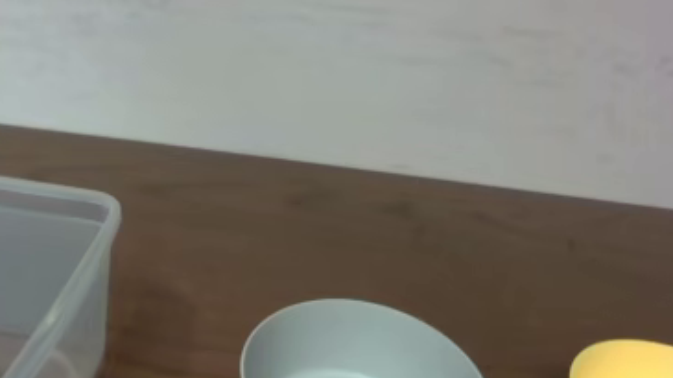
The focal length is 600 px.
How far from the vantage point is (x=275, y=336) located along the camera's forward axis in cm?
31.4

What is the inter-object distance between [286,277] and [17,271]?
0.189m

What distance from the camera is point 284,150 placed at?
0.607 m

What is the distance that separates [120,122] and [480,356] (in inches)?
16.07

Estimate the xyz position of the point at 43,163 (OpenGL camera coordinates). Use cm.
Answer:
(-27.4, 2.6, -52.9)

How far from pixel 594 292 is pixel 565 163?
171 mm

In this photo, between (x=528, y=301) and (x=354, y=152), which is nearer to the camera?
(x=528, y=301)

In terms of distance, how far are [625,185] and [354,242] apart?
29.8cm

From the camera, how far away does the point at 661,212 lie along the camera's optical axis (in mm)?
636

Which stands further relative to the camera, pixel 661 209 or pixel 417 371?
pixel 661 209

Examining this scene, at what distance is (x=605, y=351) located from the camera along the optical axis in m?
0.347

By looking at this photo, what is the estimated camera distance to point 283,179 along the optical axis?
57.4 cm

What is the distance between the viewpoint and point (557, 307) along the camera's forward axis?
1.500 ft

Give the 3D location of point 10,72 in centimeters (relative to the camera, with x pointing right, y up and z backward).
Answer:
(-32.7, 11.8, -56.6)

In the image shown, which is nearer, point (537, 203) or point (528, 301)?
point (528, 301)

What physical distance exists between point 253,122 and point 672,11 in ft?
1.209

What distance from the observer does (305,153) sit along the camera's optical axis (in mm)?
609

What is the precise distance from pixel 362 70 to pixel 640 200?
0.302 m

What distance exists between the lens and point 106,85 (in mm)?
575

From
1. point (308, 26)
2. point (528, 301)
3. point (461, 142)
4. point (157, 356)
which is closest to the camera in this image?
point (157, 356)

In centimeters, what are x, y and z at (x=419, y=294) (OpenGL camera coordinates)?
(5.8, -7.6, -44.2)

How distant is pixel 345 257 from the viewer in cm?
46.9

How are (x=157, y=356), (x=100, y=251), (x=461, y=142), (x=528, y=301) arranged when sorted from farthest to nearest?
(x=461, y=142), (x=528, y=301), (x=157, y=356), (x=100, y=251)
